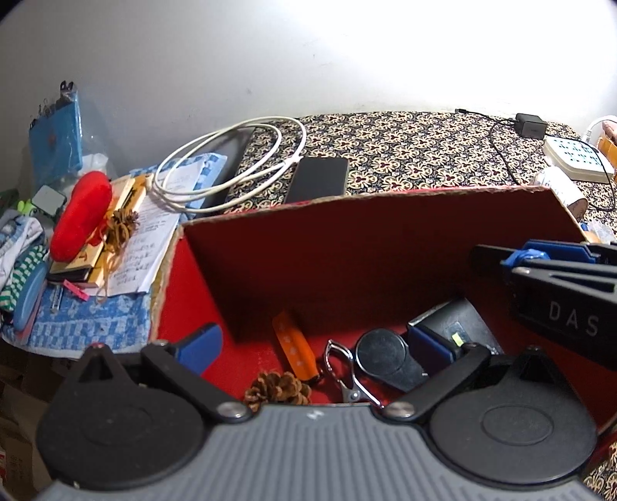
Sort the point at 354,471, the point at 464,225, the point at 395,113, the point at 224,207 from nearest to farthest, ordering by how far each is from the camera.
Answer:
the point at 354,471
the point at 464,225
the point at 224,207
the point at 395,113

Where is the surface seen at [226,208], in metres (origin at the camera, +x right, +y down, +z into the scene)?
(-0.121, -0.064, 0.367)

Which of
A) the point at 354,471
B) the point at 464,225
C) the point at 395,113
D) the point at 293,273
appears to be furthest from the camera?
the point at 395,113

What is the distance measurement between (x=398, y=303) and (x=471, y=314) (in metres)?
0.066

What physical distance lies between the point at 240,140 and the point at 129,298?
379 millimetres

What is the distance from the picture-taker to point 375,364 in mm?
211

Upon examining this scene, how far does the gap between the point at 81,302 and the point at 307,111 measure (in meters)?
0.516

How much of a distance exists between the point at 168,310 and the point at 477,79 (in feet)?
2.013

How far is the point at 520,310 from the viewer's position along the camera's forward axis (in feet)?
0.266

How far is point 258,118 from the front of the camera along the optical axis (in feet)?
1.651

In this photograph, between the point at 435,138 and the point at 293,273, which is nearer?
the point at 293,273

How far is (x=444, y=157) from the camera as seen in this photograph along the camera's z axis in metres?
0.390

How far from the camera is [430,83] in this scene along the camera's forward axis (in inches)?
17.41

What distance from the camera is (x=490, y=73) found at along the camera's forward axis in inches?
15.88

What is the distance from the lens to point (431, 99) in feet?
1.538

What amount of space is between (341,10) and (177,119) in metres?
0.383

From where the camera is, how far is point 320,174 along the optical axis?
372 millimetres

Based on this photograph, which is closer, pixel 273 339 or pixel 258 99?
pixel 273 339

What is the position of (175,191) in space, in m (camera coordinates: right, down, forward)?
(-0.215, -0.098, 0.388)

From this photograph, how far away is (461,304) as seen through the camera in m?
0.222

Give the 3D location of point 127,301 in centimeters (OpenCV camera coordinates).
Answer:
(-24.5, 5.8, 30.8)

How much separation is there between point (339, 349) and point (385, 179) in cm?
24.1
